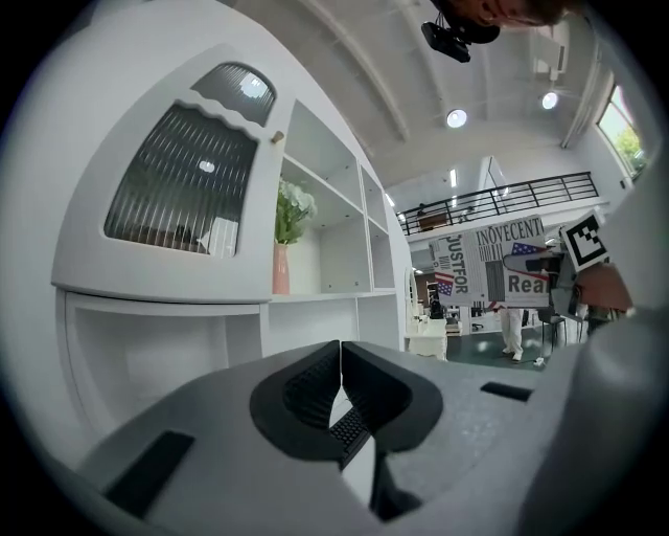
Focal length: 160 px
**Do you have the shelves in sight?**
Yes.

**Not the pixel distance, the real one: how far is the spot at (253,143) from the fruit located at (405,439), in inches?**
Not in view.

